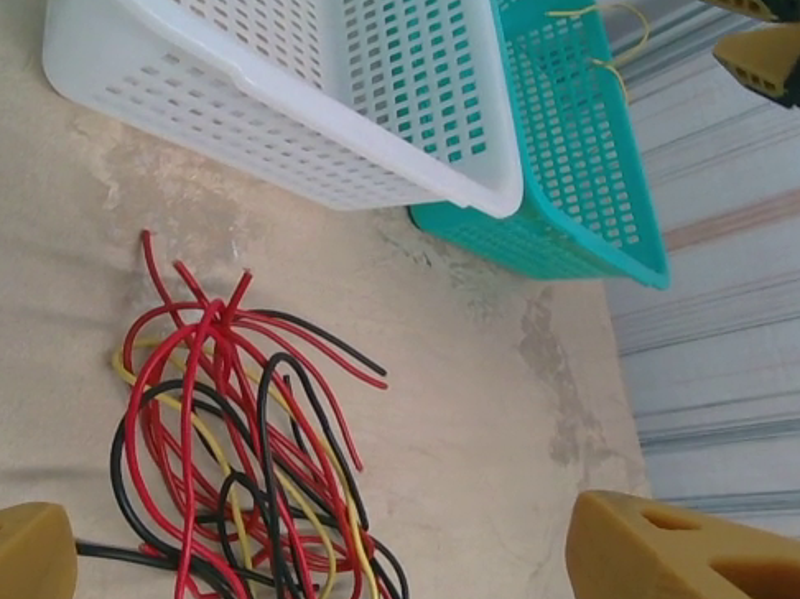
[INFO] fingertip distance (the teal basket at (544, 244)): 41 cm
[INFO] pre-approach end effector alignment for the white basket at (303, 40): left by 1 cm, then up by 4 cm
[INFO] the white basket at (303, 40) approach depth from the jaw tips: 38 cm
